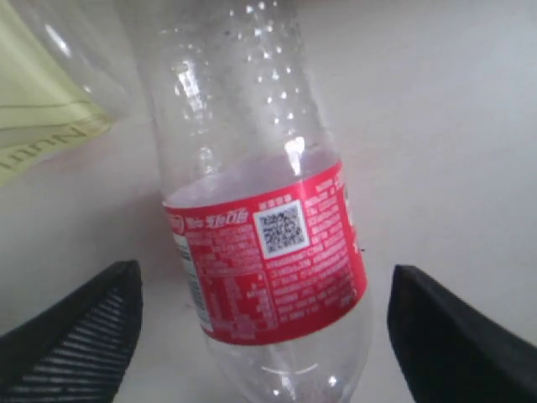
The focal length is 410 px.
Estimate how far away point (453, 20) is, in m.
0.18
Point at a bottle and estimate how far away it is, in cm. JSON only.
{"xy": [256, 203], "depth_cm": 11.7}
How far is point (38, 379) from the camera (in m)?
0.07
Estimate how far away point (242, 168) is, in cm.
12.5
